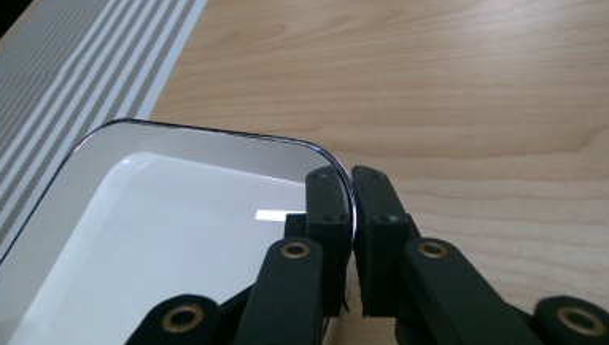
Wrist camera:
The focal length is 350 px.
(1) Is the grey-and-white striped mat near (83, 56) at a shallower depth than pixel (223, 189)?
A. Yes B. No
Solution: B
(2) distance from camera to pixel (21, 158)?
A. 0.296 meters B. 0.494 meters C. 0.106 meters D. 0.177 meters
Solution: A
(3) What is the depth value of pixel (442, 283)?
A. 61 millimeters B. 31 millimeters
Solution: A
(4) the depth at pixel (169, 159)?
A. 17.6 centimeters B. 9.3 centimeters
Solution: A
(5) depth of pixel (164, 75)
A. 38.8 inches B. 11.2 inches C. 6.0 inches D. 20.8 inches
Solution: B
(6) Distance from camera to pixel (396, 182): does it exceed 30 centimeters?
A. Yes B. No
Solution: B
